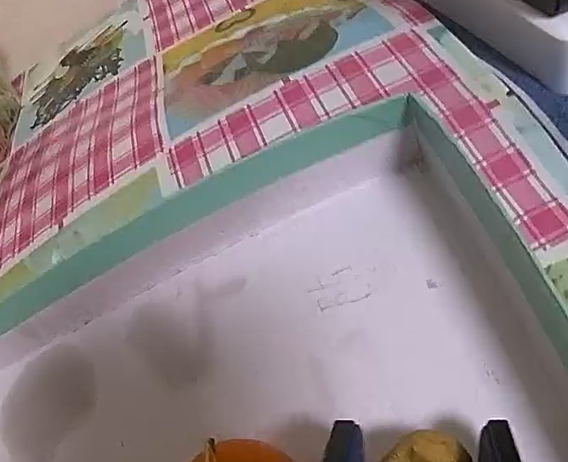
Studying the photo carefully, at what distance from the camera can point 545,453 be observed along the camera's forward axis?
0.360 feet

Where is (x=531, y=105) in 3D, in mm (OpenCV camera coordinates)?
(89, -49, 174)

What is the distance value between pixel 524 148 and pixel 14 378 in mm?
222

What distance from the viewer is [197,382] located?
0.16 metres

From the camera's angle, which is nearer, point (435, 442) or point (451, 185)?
point (435, 442)

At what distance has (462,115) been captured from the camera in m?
0.18

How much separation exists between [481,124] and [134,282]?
139 millimetres

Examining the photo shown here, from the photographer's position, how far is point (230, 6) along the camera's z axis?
316 mm

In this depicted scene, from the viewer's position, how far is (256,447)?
4.63 inches

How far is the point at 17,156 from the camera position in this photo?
0.31 m

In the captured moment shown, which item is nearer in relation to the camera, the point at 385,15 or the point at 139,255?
the point at 139,255

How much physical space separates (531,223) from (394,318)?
5.4 cm

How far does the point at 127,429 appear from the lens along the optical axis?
6.38 inches

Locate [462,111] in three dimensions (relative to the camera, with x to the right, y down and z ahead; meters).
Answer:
(0.064, -0.046, 0.182)

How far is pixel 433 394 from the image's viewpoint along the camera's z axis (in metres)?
0.13

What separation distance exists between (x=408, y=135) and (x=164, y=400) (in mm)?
118

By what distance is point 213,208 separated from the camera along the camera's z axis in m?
0.18

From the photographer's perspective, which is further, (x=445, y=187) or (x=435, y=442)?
(x=445, y=187)

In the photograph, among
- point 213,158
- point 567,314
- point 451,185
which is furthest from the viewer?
point 213,158

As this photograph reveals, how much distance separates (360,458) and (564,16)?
0.18 meters

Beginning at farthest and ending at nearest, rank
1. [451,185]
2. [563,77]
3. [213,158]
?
[213,158] → [563,77] → [451,185]

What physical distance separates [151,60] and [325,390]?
0.807ft

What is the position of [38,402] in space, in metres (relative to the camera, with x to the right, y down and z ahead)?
(-0.102, 0.062, 0.185)
